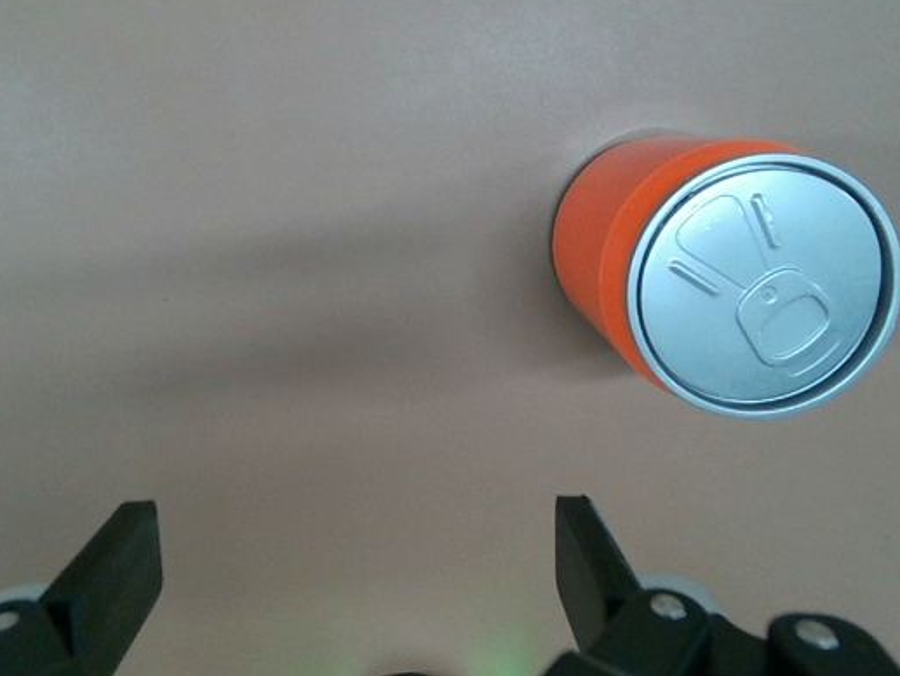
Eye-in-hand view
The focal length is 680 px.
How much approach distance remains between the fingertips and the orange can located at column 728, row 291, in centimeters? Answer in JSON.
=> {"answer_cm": 25.0}
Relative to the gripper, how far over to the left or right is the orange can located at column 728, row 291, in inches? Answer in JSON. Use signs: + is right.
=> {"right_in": 8.4}
